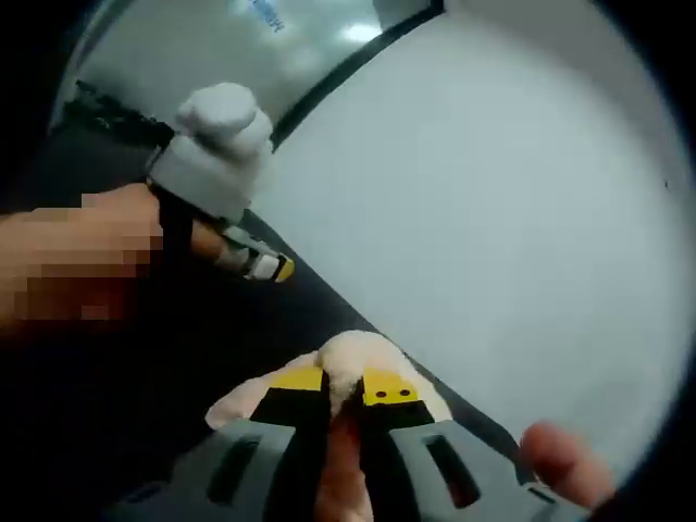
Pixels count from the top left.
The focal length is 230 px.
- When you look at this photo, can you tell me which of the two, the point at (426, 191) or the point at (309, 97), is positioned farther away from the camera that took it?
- The point at (309, 97)
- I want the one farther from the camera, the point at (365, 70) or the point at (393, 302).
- The point at (365, 70)
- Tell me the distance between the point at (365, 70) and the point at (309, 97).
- 0.280 m
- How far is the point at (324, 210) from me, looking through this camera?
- 0.680 m
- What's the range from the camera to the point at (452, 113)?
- 0.590 m
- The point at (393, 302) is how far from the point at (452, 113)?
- 0.645 m
